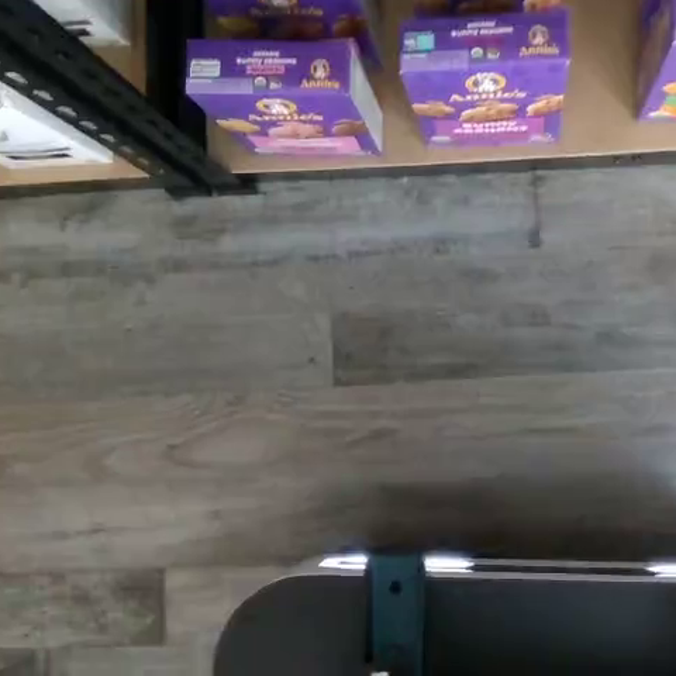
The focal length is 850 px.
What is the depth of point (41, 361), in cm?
98.7
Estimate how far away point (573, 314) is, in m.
0.934
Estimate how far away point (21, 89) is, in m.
0.661
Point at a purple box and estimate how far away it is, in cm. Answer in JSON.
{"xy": [485, 78], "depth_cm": 71.2}
